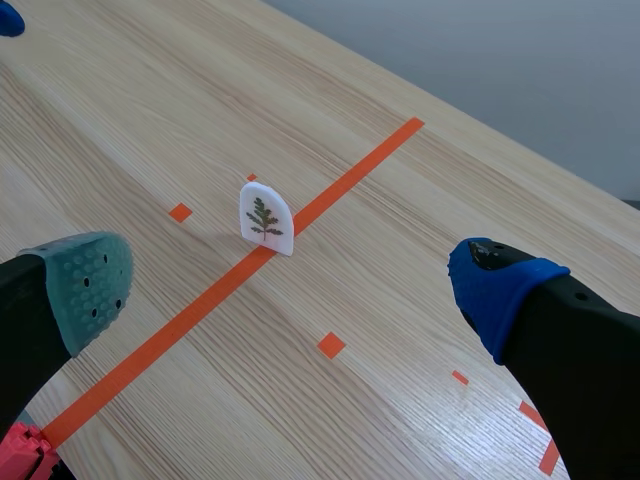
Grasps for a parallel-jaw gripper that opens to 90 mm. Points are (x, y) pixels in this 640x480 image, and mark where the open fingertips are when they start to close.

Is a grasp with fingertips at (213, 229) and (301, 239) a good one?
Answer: No

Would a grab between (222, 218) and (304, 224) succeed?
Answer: No

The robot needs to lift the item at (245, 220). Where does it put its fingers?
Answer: [[223, 205], [307, 214]]

